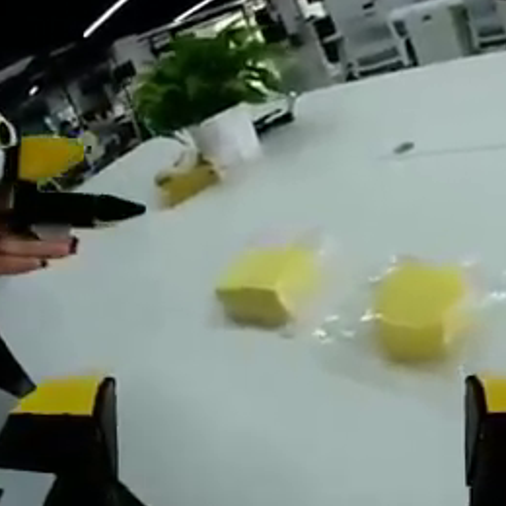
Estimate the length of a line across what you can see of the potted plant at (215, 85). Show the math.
Actual span: about 27.6 cm
Edge pixels: (189, 136), (244, 30)
Span in the image = sqrt((244 - 189)^2 + (136 - 30)^2) = 119 px
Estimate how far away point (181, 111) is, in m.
0.887
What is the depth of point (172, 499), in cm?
24.5
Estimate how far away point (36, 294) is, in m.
0.766
